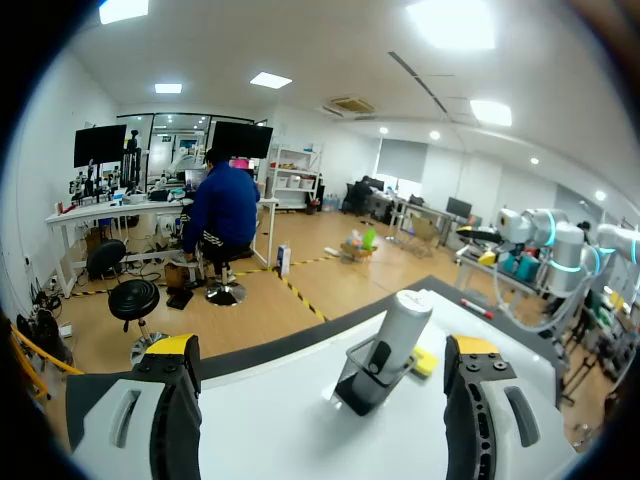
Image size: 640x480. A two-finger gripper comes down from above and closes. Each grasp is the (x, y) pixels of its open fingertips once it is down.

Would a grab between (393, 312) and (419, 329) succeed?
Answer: No

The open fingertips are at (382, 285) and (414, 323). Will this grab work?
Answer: No

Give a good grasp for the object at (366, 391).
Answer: [[373, 304], [437, 341]]

